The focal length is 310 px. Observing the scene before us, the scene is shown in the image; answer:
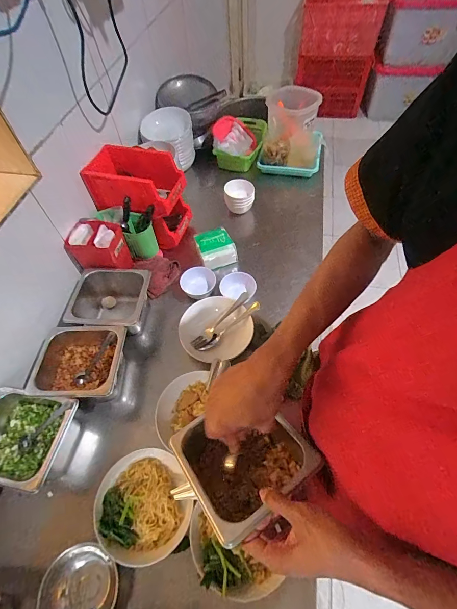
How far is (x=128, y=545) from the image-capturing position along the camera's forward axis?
52.3cm

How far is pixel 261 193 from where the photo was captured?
106.8cm

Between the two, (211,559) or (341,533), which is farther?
(211,559)

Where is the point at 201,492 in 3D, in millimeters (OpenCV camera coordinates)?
(-35, 242, 402)

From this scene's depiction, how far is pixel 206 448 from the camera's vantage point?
1.681ft

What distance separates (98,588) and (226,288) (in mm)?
635

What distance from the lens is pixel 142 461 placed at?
0.595 metres

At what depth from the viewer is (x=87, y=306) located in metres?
0.818

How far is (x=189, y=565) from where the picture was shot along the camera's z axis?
56.0 cm

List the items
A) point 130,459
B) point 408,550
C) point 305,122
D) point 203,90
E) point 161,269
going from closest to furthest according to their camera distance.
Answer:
point 408,550
point 130,459
point 161,269
point 305,122
point 203,90

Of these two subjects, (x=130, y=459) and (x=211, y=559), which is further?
(x=130, y=459)

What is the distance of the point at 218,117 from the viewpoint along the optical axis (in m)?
1.176

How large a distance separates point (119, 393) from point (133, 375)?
0.057 metres

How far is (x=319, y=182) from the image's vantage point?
1100 mm

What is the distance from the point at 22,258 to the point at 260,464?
2.195 ft

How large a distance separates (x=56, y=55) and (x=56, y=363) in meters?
0.687

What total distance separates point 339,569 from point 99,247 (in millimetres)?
731

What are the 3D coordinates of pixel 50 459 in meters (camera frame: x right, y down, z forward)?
(-0.315, 0.275, 0.553)

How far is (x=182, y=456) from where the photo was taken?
1.461 ft

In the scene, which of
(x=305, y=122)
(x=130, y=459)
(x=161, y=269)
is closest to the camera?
(x=130, y=459)

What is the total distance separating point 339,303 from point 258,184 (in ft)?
2.539

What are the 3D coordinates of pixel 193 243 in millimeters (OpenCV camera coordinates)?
(-116, -202, 1036)

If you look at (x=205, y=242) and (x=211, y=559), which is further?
(x=205, y=242)
